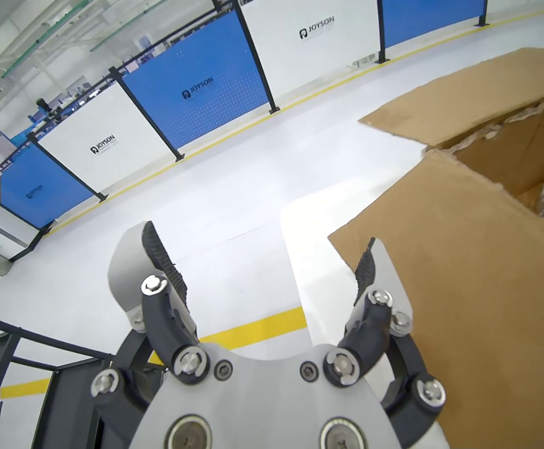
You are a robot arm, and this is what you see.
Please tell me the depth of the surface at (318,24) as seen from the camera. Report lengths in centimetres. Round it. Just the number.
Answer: 198
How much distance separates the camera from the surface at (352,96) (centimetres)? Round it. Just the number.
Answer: 200
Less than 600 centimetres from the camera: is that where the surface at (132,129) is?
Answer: Yep
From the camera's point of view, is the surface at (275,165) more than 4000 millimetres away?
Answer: Nope
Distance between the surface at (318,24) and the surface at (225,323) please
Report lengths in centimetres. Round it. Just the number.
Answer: 288
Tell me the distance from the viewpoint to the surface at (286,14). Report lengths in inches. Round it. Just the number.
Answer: 75
